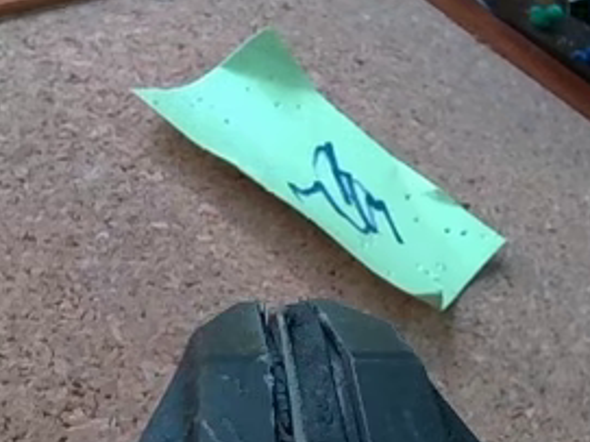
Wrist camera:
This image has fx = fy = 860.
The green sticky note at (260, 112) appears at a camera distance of 203 millimetres.
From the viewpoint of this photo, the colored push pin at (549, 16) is 315 millimetres away.
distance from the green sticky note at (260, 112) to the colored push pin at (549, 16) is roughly 170 millimetres
